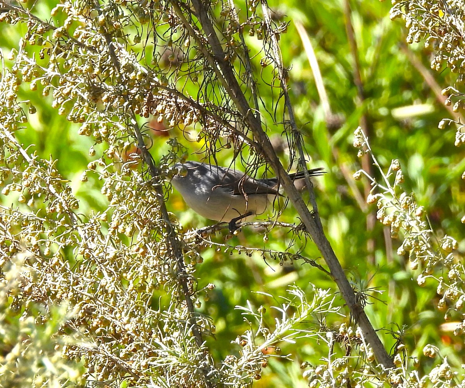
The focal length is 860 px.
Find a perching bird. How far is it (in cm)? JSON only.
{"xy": [227, 191], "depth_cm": 59.5}
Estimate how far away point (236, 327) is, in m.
0.569
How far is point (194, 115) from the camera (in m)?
0.352
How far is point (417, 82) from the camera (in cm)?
61.0
